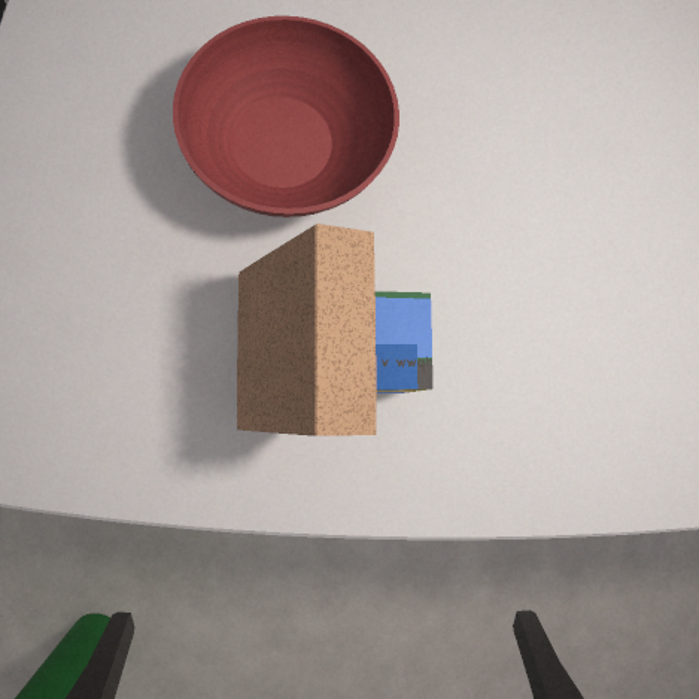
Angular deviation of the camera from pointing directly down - 11 deg
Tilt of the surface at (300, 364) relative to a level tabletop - 71 deg
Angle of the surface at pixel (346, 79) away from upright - 34 deg
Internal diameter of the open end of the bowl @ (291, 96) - 10.4 centimeters
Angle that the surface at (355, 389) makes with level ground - 19 deg
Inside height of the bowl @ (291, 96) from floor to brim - 4.0 centimeters
